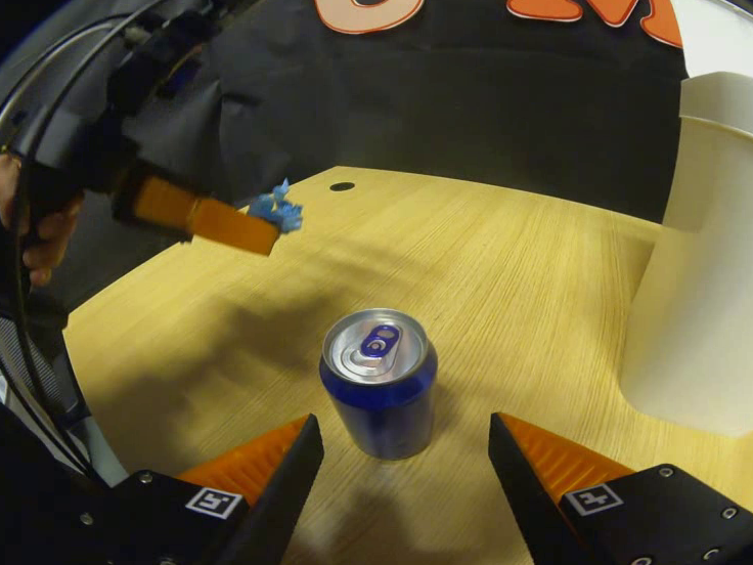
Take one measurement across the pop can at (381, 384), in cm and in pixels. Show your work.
True span ≈ 5.3 cm
Opposite edges: (322, 384), (433, 384)
Span in the image = 433 - 322 = 111 px
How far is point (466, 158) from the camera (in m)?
0.552
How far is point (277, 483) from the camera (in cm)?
8.7
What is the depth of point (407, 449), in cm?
18.4
